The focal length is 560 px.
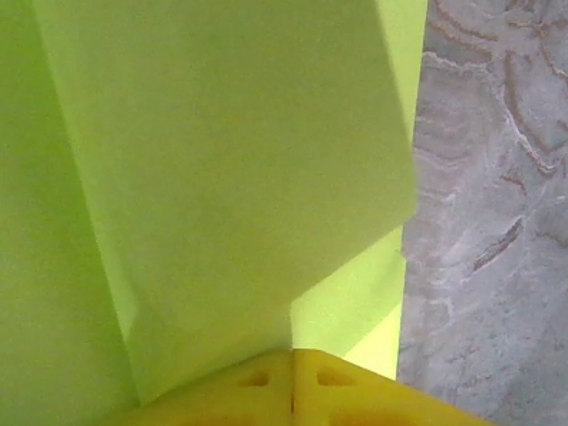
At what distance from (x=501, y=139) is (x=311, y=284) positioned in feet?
0.21

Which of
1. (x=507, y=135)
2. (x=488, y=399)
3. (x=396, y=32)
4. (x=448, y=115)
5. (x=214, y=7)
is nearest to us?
(x=214, y=7)

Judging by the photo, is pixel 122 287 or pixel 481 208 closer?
pixel 122 287

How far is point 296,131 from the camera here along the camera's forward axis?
3.00 inches

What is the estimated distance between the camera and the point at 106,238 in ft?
0.21

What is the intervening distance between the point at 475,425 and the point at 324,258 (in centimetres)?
3.2

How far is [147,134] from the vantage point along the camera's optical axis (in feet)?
0.20

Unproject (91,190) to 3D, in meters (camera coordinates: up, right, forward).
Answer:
(0.003, -0.021, 0.061)

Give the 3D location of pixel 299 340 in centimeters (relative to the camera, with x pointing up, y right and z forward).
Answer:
(-2.0, 0.2, 9.2)

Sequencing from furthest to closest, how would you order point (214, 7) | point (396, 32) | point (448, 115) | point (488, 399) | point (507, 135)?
point (488, 399)
point (507, 135)
point (448, 115)
point (396, 32)
point (214, 7)

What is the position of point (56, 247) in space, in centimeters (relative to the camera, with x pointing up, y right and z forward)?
(-0.4, -2.4, 6.0)

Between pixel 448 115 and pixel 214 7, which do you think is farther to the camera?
pixel 448 115

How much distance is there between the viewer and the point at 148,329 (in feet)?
0.23

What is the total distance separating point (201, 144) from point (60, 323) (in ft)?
0.08

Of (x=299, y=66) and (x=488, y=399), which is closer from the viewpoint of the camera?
(x=299, y=66)

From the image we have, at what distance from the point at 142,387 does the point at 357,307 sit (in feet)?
0.14

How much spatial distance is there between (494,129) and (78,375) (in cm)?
9.6

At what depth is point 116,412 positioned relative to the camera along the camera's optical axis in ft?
0.23

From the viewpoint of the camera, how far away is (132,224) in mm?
65

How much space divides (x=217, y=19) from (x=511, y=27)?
0.08 meters

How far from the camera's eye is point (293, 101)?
0.07 m

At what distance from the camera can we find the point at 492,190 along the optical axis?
0.429 ft

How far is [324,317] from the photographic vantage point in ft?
0.31
